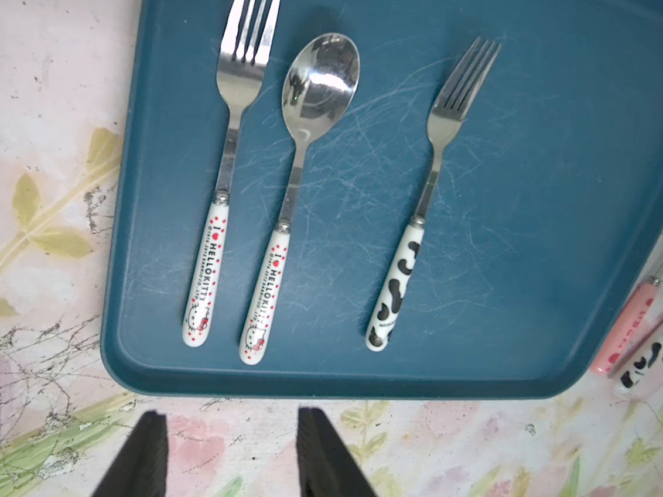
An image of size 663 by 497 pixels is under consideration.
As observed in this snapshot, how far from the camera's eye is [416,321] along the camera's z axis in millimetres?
298

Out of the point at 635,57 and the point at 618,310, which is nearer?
the point at 635,57

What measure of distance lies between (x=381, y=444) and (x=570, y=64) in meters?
0.279

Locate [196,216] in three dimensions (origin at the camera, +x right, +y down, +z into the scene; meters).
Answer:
(-0.073, -0.016, 0.202)

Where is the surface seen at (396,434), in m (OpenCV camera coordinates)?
(0.046, 0.136, 0.348)

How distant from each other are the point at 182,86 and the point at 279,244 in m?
0.093

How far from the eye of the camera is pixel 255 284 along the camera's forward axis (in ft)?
0.764

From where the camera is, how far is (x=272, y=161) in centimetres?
20.7

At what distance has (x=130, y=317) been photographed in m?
0.208

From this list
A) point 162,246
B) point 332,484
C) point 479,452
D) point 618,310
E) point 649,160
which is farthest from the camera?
point 479,452

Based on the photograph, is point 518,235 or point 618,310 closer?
point 518,235

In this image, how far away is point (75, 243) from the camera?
0.182 metres

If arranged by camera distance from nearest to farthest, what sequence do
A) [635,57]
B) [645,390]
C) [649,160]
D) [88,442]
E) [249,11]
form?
[249,11] < [88,442] < [635,57] < [649,160] < [645,390]

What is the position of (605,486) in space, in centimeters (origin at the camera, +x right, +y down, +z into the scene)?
(27.1, 22.7, 51.5)

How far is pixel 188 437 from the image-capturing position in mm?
263

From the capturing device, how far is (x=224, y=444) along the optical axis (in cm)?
27.8

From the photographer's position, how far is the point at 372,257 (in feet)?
0.853

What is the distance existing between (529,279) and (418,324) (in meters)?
0.088

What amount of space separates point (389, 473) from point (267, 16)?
341 mm

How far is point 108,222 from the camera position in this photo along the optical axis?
0.186 m

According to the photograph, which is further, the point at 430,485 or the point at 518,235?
the point at 430,485

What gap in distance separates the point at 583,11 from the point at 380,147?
0.139 metres

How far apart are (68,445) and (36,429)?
0.023 meters
